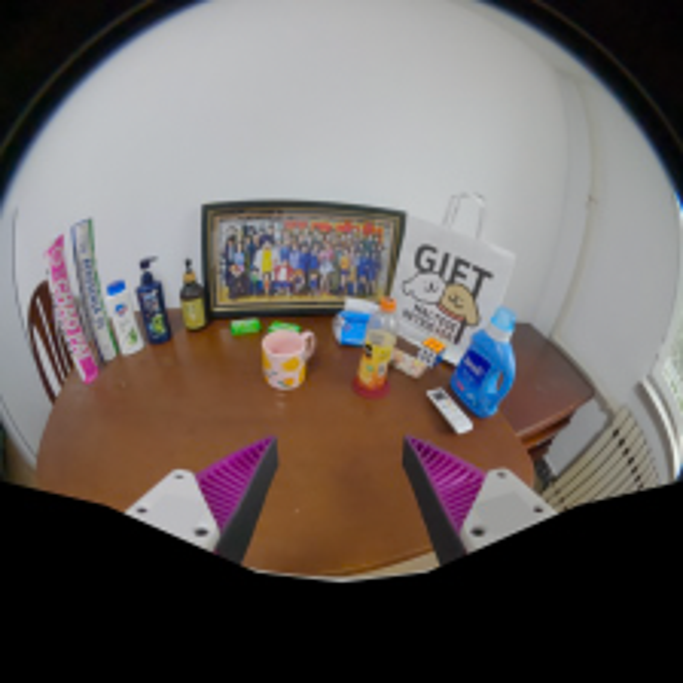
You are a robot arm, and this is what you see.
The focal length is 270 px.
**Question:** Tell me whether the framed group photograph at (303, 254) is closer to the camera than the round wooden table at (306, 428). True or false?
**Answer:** False

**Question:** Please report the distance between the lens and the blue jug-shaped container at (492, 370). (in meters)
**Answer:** 0.51 meters

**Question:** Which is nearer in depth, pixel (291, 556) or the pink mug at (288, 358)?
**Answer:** Pixel (291, 556)

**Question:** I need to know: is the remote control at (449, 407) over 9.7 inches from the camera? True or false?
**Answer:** True

